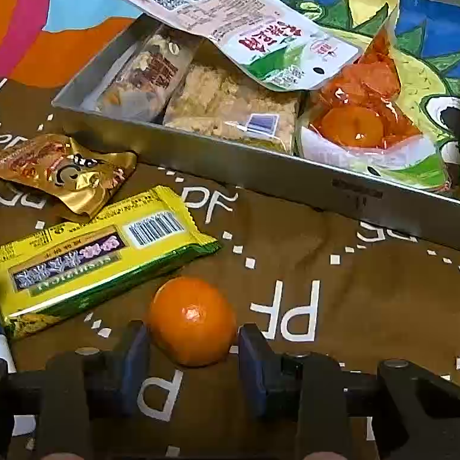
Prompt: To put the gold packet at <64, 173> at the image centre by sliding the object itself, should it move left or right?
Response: Right.

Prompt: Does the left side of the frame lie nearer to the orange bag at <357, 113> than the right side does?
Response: No.

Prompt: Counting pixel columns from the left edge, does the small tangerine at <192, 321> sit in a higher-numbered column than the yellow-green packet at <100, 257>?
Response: Yes.

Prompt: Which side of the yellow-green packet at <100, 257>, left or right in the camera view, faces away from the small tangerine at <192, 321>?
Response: Left.

